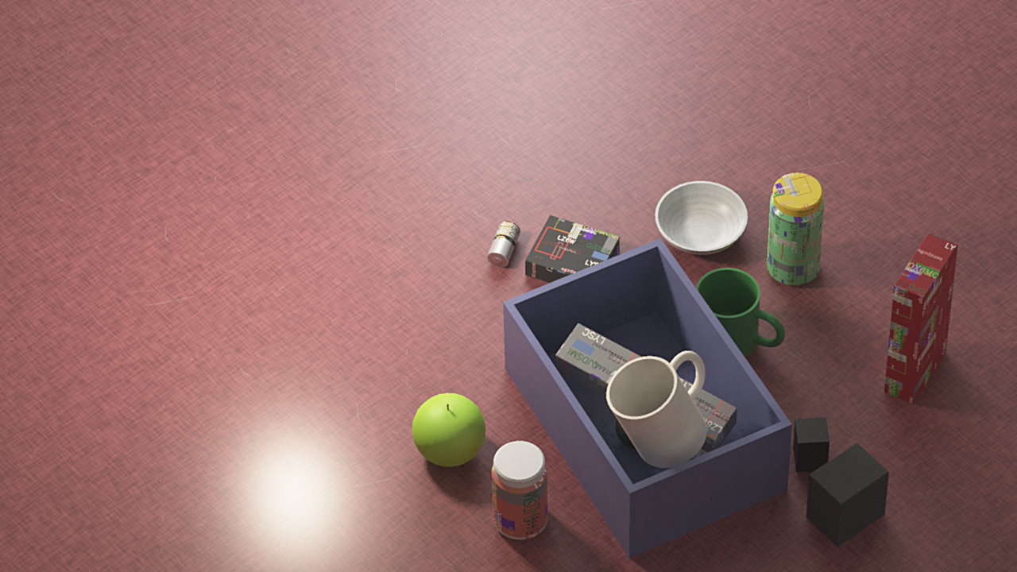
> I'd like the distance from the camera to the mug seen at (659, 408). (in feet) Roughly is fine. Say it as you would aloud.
Fourteen feet.
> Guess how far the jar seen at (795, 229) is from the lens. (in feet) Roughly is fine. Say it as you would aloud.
Fifteen feet.
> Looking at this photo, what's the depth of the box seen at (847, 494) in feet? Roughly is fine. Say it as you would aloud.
Fourteen feet.
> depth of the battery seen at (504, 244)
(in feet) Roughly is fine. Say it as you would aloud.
Fifteen feet.
